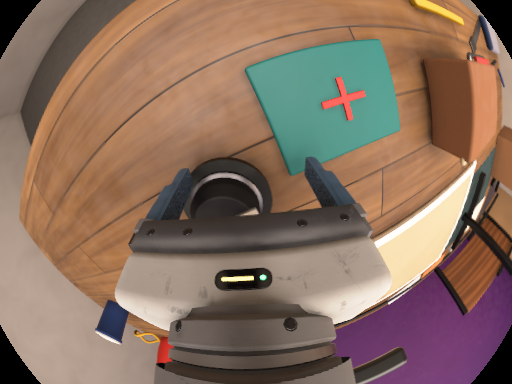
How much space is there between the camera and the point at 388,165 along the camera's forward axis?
0.678 feet

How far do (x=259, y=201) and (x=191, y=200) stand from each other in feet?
0.250

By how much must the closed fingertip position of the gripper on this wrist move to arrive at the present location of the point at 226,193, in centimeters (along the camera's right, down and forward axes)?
(-1.9, 2.1, -0.5)

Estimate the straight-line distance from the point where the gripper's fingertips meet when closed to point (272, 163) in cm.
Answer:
4.4

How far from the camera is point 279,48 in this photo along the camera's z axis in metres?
0.133

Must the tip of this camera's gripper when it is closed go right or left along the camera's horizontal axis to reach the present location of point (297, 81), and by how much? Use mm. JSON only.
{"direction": "right", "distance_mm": 49}

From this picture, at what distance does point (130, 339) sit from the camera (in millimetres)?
1054

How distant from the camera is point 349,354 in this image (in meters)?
0.861

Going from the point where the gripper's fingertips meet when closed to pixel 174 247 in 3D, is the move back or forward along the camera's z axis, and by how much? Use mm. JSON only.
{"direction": "back", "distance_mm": 98}

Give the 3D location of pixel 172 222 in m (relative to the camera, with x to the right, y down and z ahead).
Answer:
(-0.041, 0.015, 0.077)

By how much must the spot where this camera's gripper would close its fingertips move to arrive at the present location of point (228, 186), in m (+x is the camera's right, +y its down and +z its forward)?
(-0.017, 0.015, -0.002)

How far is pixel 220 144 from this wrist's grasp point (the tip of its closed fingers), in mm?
46

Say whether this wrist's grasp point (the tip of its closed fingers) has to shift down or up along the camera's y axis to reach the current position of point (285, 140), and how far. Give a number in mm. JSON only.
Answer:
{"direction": "up", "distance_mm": 34}

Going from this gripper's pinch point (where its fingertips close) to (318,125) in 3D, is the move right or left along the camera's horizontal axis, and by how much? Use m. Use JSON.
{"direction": "right", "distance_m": 0.075}

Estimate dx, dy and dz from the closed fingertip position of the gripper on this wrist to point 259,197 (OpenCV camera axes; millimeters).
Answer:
(12, 26, 27)

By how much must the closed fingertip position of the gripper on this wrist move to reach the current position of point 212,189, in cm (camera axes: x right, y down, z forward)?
(-3.2, 1.8, -0.4)

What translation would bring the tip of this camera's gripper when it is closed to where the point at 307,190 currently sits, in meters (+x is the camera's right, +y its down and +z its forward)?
(0.074, 0.018, 0.054)

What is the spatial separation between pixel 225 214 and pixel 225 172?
43 millimetres

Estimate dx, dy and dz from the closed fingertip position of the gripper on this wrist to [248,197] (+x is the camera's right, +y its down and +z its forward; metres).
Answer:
(0.001, 0.025, 0.003)

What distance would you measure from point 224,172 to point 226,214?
4.3 cm
